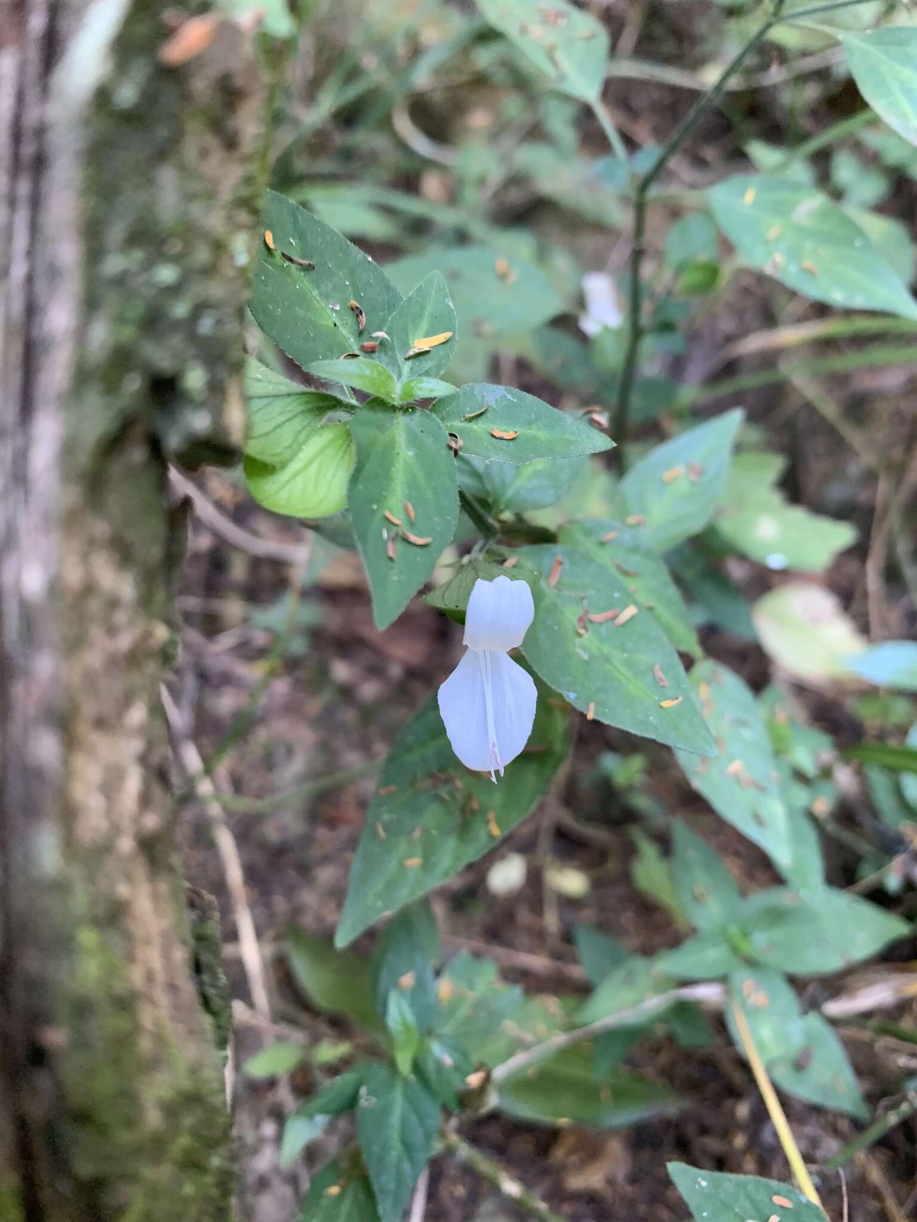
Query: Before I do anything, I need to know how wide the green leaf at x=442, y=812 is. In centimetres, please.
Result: 2.3
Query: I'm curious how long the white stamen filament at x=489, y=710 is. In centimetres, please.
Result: 2.0
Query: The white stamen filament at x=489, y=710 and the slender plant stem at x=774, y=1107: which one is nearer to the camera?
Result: white stamen filament
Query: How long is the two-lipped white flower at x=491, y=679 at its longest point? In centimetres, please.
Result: 2.8
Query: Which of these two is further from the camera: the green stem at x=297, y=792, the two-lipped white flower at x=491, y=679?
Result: green stem
